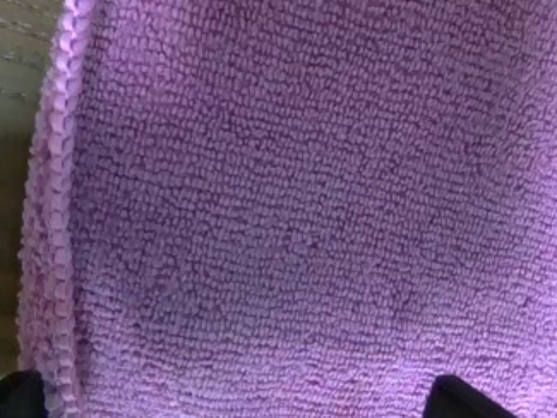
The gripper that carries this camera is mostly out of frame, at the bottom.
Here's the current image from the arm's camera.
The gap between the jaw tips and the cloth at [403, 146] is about six centimetres.
